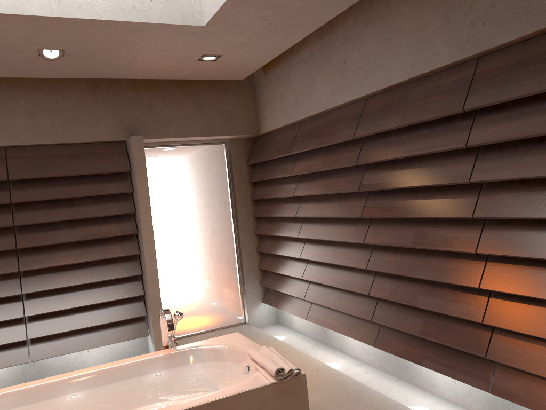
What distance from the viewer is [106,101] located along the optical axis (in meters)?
4.29

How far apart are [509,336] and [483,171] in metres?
0.87

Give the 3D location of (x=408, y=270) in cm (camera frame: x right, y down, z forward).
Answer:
(87, 42, 303)

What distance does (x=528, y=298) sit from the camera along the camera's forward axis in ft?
7.74

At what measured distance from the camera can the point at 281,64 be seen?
14.3 ft

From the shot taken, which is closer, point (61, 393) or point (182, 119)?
point (61, 393)

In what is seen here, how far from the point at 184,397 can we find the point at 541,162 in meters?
2.04

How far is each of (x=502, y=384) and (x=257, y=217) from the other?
10.3 ft

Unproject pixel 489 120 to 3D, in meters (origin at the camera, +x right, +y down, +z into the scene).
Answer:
(1.11, -0.43, 2.43)

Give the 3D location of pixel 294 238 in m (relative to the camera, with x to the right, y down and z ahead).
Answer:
(0.20, 0.32, 4.53)

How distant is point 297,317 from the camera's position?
191 inches

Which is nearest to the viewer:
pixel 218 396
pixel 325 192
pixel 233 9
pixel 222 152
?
pixel 218 396

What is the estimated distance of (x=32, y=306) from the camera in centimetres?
395

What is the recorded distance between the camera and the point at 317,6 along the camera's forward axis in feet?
9.60

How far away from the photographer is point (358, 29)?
333 cm

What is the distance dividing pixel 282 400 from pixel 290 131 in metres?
2.75

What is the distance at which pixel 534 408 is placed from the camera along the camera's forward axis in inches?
90.7

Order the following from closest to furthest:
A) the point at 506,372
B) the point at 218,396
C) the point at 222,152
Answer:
the point at 218,396
the point at 506,372
the point at 222,152

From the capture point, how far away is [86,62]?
3.56 meters

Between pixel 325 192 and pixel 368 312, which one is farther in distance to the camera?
pixel 325 192

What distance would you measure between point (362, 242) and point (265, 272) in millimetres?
1980

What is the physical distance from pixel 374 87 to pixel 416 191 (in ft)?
2.59

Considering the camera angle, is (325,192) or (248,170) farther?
(248,170)
